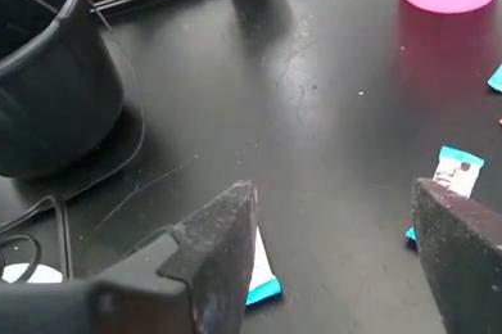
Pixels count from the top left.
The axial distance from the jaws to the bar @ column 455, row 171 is 19.8 cm.
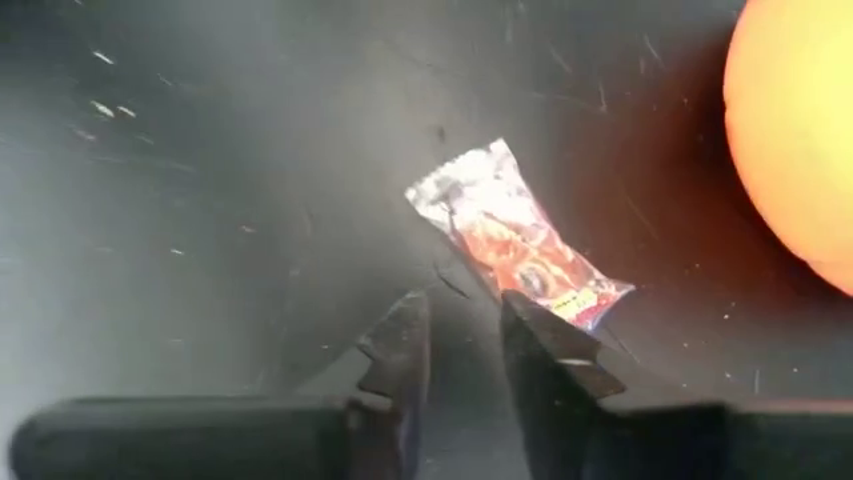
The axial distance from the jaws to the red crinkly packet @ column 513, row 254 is 4.5 cm.
